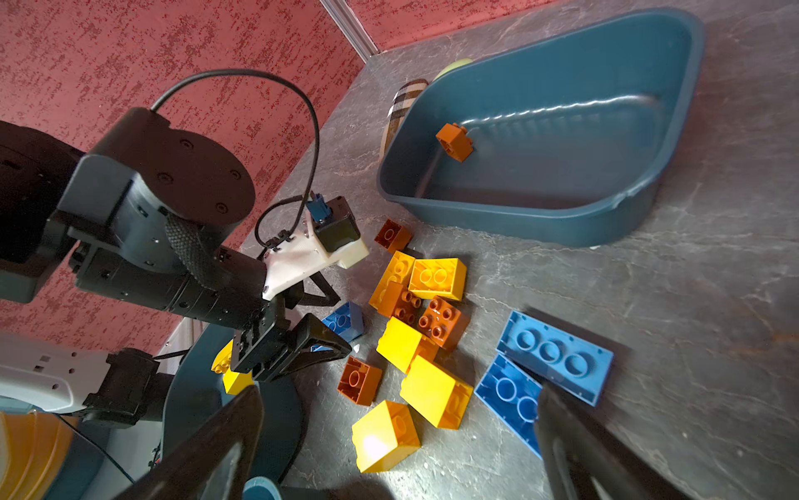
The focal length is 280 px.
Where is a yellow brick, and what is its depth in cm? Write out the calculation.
Location: (434, 391)
Edges: (406, 377), (464, 412)
Size in the image = √((464 - 406)² + (412 - 377)²) = 68 px
Physical size ≈ 4.9 cm
Depth = focal length × physical size / size in the image = 280 × 4.9 / 68 = 20.2 cm
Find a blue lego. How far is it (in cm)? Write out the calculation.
Location: (556, 355)
Edges: (545, 377), (565, 332)
Size in the image = √((565 - 545)² + (377 - 332)²) = 49 px
Physical size ≈ 3.1 cm
Depth = focal length × physical size / size in the image = 280 × 3.1 / 49 = 17.7 cm
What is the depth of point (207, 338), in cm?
42.6
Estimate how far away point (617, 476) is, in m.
0.06
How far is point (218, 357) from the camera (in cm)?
42.1
